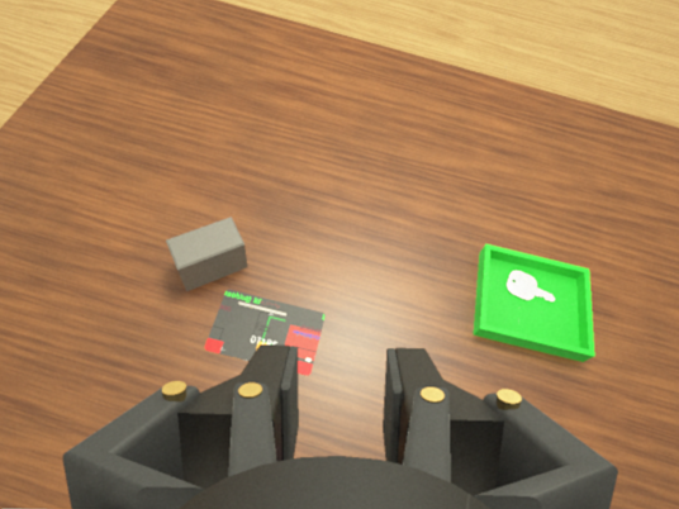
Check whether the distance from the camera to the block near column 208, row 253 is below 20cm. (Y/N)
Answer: N
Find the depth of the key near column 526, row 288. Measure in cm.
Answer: 42.6cm
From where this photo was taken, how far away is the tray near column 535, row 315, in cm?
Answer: 41.7cm
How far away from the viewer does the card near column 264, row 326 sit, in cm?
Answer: 39.0cm
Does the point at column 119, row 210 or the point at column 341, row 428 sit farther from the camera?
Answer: The point at column 119, row 210
